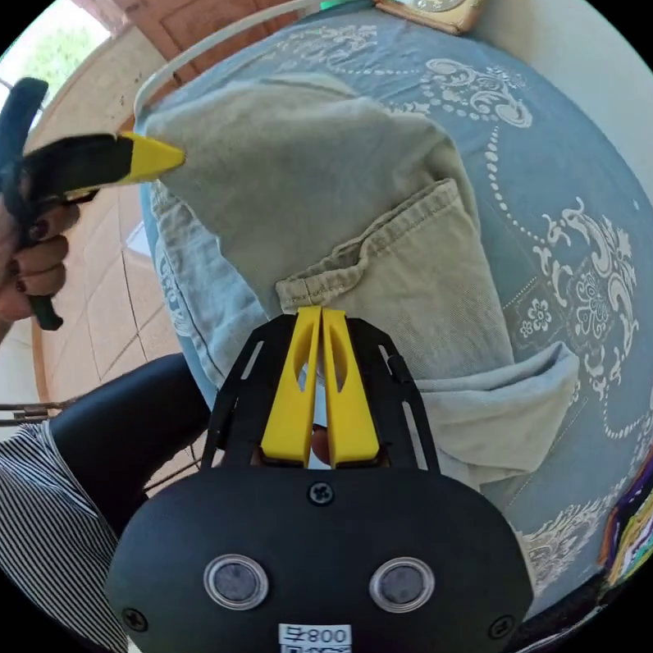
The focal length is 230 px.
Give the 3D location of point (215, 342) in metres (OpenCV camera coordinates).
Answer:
(-0.126, 0.019, 0.241)

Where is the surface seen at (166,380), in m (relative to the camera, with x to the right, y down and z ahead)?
(-0.229, 0.079, 0.276)

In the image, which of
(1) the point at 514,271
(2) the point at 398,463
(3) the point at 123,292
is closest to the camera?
(2) the point at 398,463

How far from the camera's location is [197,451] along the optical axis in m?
0.85

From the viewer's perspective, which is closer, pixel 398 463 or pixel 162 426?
pixel 398 463

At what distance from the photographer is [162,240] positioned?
0.27 m

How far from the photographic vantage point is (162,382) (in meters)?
0.27

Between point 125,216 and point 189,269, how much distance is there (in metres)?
1.50

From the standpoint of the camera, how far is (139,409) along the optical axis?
0.24 metres

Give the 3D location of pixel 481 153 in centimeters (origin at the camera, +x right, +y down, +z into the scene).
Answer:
(21.6, -23.3, 21.6)

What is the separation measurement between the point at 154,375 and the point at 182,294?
0.13 meters

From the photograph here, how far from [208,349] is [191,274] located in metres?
0.10

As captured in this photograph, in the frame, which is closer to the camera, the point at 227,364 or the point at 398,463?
the point at 398,463

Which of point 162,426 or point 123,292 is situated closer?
point 162,426

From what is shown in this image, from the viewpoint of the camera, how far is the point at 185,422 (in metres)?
0.28

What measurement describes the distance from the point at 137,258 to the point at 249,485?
4.705 feet

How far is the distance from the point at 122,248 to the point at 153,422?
1.39 metres

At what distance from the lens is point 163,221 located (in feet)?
0.89

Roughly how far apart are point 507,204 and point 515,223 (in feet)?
0.09

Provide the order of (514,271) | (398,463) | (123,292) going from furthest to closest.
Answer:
(123,292)
(514,271)
(398,463)

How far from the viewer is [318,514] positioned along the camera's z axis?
4.2cm

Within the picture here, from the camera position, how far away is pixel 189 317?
0.25m

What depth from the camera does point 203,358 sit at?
24.3 centimetres
